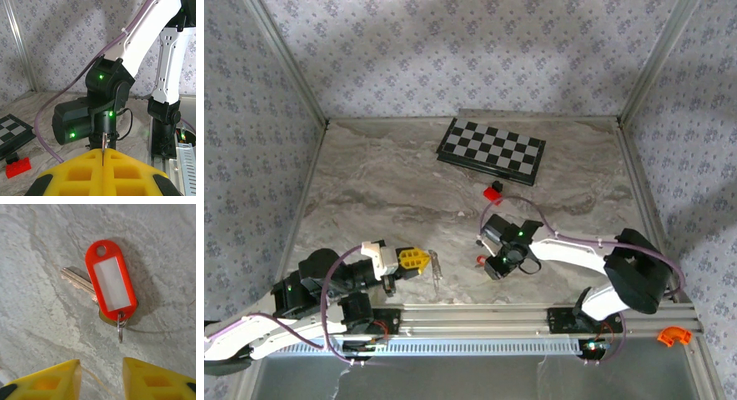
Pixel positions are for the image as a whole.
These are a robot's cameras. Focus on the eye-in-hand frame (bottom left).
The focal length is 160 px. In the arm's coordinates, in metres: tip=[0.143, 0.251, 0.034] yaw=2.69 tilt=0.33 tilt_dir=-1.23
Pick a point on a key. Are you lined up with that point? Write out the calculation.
Key: at (75, 280)
Where the gripper would land: (108, 350)
Offset right in the picture ≈ -0.020 m
Offset up in the picture ≈ 0.048 m
Picture right, in the arm's axes = (cos(yaw), sin(yaw)) = (cos(2.69), sin(2.69)) = (-0.900, 0.436)
Picture up, in the arm's axes = (-sin(yaw), cos(yaw)) = (-0.436, -0.900)
Move = offset right × picture right + offset up × picture up = -0.020 × (-0.900, 0.436) + 0.048 × (-0.436, -0.900) = (-0.003, -0.052) m
Goal = tip + move = (0.143, 0.251) + (-0.003, -0.052) = (0.140, 0.199) m
Length of the move = √((-0.003)² + (-0.052)²) = 0.052 m
Lined up (within 0.02 m)? 0.052 ≥ 0.02, so no
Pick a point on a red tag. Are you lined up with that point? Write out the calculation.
Red tag: at (112, 283)
Where the gripper would land: (108, 350)
Offset right in the picture ≈ 0.004 m
Offset up in the picture ≈ 0.045 m
Picture right, in the arm's axes = (cos(yaw), sin(yaw)) = (cos(2.69), sin(2.69)) = (-0.900, 0.436)
Picture up, in the arm's axes = (-sin(yaw), cos(yaw)) = (-0.436, -0.900)
Move = offset right × picture right + offset up × picture up = 0.004 × (-0.900, 0.436) + 0.045 × (-0.436, -0.900) = (-0.023, -0.039) m
Goal = tip + move = (0.143, 0.251) + (-0.023, -0.039) = (0.120, 0.212) m
Length of the move = √((-0.023)² + (-0.039)²) = 0.045 m
Lined up (within 0.02 m)? 0.045 ≥ 0.02, so no
